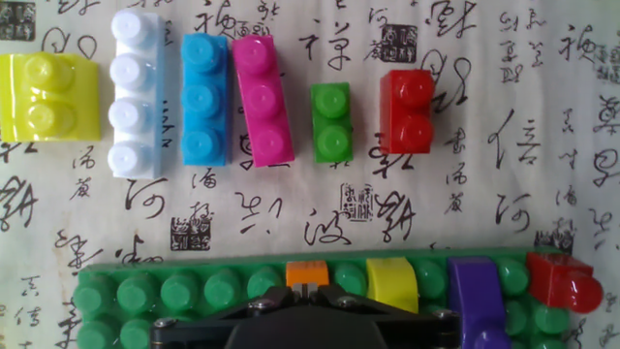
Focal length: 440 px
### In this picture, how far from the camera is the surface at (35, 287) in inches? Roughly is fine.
14 inches

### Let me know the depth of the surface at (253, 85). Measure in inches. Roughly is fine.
12 inches

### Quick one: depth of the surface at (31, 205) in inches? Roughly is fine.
14 inches

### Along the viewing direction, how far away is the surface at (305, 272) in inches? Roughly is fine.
13 inches

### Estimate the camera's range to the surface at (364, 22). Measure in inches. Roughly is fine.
14 inches

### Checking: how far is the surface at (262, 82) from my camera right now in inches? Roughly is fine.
12 inches

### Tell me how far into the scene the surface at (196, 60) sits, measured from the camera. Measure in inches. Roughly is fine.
12 inches

